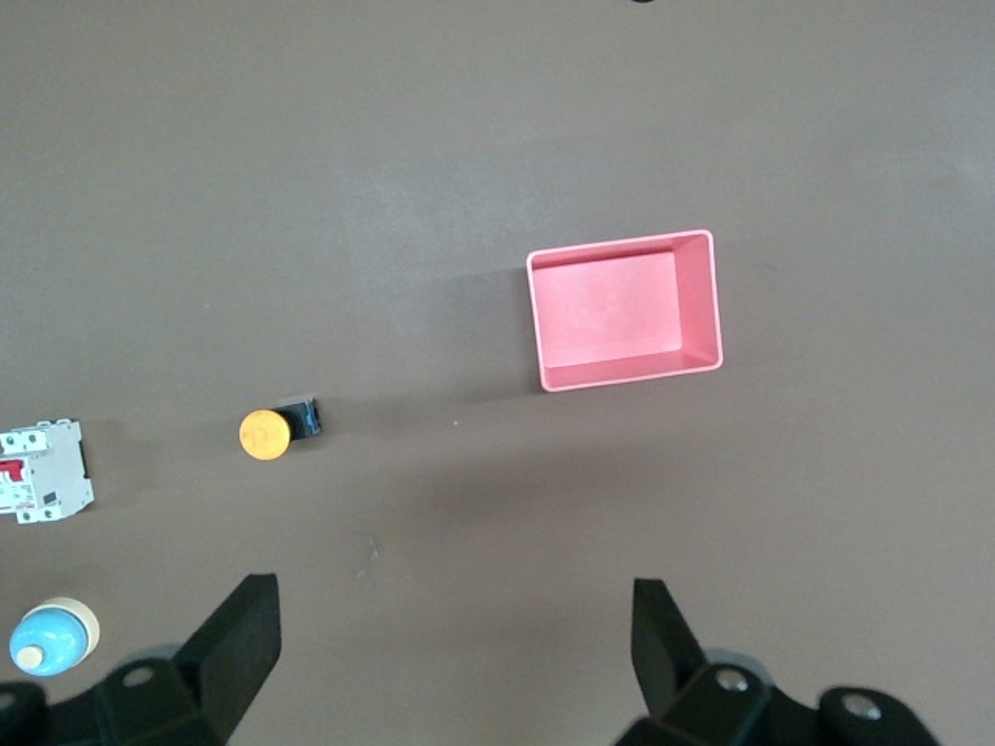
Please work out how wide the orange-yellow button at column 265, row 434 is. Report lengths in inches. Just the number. 1.5
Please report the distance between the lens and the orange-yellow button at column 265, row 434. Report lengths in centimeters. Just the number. 45.4
